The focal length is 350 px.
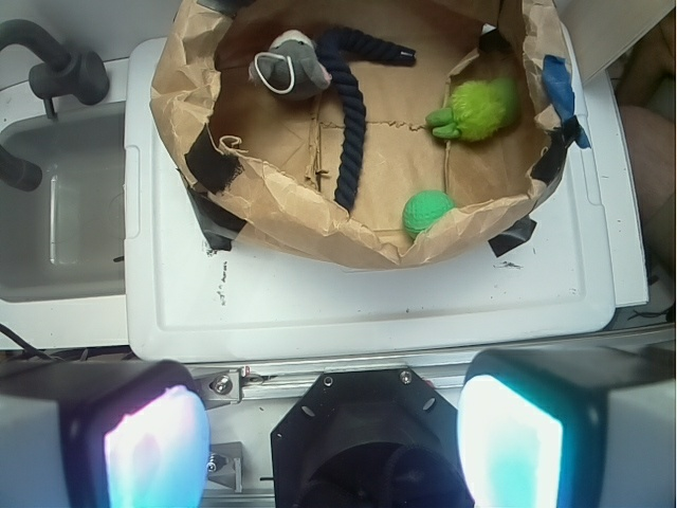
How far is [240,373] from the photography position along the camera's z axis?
27.3cm

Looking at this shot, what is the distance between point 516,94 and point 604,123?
0.100 m

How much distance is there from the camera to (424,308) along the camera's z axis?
27.6 cm

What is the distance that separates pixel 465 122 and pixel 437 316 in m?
0.152

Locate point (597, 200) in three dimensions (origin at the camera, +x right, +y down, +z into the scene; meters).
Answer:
(0.235, -0.050, 0.281)

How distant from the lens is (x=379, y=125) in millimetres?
290

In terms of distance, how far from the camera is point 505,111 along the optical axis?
0.259m

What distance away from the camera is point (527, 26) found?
194mm

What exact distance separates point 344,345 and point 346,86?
202 mm

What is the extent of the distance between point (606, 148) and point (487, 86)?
5.18 inches

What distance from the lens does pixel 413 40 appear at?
0.294 metres

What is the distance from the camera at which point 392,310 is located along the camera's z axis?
27.7 centimetres

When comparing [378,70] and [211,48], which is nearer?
[211,48]

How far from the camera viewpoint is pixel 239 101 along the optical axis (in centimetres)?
29.4

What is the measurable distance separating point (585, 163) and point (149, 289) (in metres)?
0.384

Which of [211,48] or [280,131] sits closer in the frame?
[211,48]

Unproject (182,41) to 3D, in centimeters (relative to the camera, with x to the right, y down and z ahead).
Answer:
(-8.7, -13.5, 20.8)

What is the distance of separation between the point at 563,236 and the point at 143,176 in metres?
0.358

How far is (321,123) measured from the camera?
0.291 m

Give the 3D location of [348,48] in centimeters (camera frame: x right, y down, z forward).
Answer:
(2.2, -17.5, 28.3)
